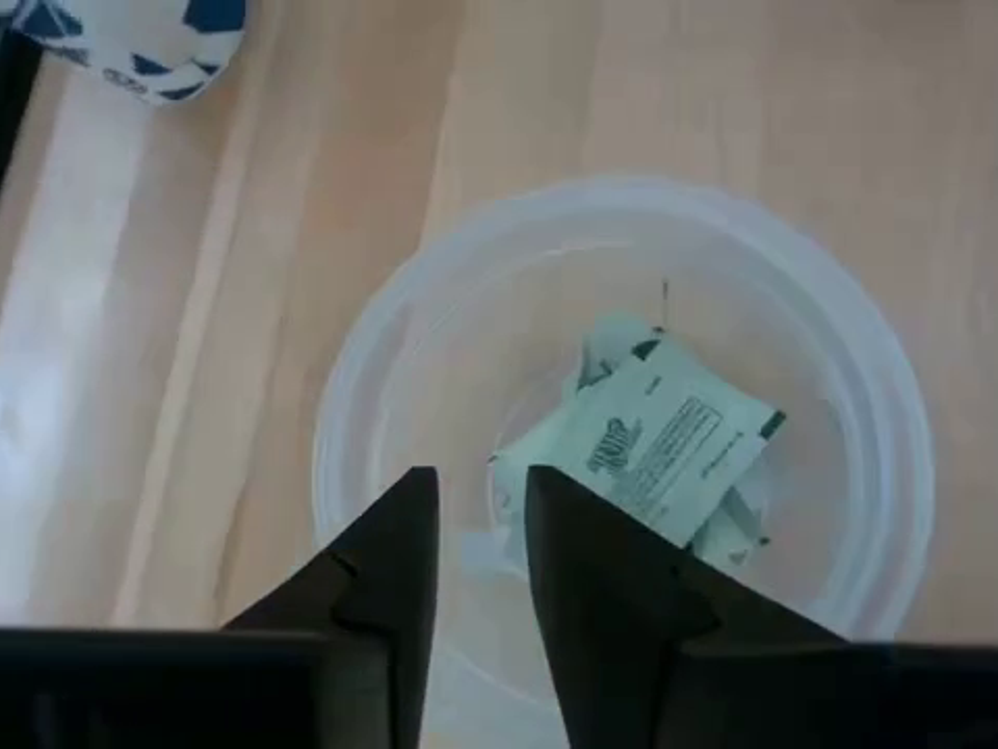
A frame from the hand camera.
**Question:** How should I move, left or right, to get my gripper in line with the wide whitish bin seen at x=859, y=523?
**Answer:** right

